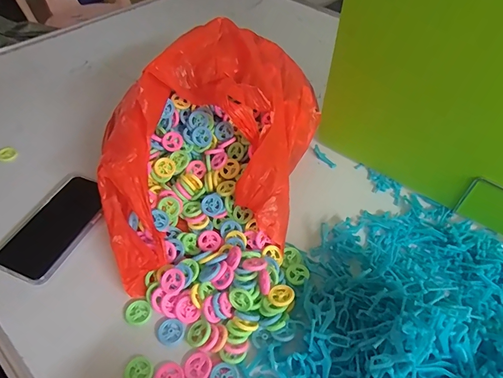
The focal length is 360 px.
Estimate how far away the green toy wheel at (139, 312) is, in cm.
41.7
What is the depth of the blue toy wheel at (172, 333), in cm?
40.5
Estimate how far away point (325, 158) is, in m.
0.590
